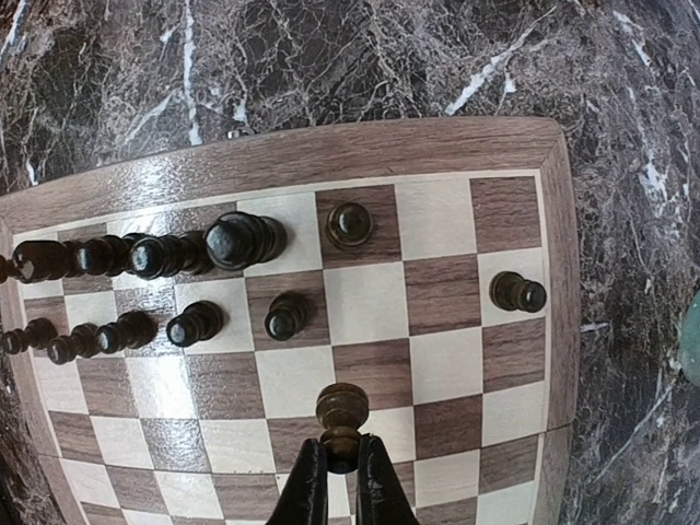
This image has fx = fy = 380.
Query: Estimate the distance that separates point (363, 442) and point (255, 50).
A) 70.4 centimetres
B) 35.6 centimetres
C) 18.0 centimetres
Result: C) 18.0 centimetres
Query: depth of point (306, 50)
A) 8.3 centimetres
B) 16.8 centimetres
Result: B) 16.8 centimetres
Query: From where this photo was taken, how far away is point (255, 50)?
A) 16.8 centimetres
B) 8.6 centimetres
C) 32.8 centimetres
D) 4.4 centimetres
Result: A) 16.8 centimetres
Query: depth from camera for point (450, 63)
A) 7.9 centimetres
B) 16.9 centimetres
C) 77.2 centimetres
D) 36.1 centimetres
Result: B) 16.9 centimetres
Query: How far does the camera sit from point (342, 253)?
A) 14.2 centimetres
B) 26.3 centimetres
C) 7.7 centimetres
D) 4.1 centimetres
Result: A) 14.2 centimetres
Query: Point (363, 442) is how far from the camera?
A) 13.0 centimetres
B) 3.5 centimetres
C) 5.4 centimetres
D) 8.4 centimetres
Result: D) 8.4 centimetres
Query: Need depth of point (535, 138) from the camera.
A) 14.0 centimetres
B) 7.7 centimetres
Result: A) 14.0 centimetres
